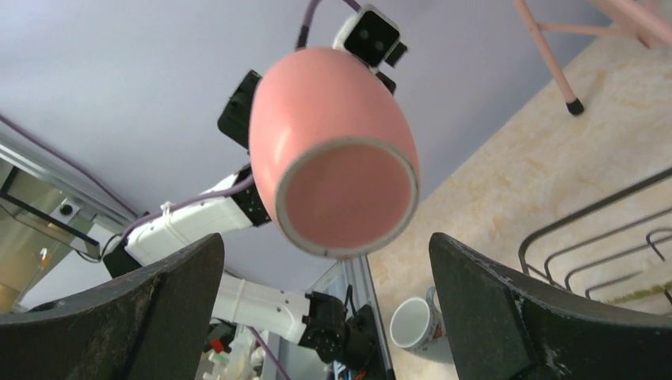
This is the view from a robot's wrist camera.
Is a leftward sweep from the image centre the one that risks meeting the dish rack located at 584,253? no
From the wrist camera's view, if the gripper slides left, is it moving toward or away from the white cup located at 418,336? away from
